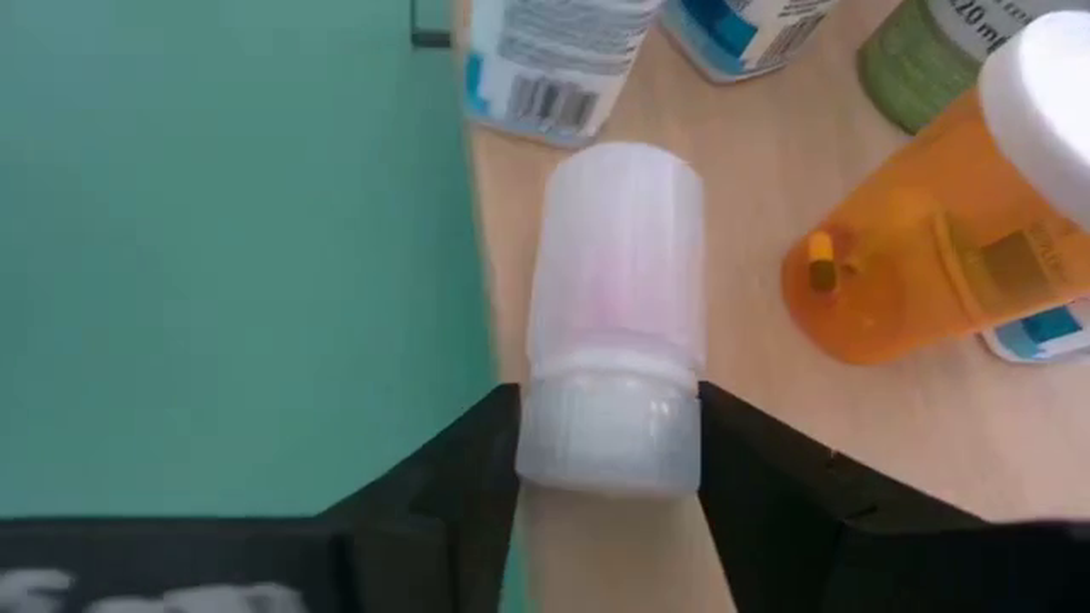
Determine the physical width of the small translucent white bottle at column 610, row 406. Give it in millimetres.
31mm
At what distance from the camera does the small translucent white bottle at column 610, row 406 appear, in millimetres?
90mm
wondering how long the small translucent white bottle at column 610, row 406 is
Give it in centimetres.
6.5cm
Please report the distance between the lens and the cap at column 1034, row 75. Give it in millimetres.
82mm
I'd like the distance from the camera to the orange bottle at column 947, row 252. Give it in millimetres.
98mm
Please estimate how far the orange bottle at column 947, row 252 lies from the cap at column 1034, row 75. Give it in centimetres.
3.0cm
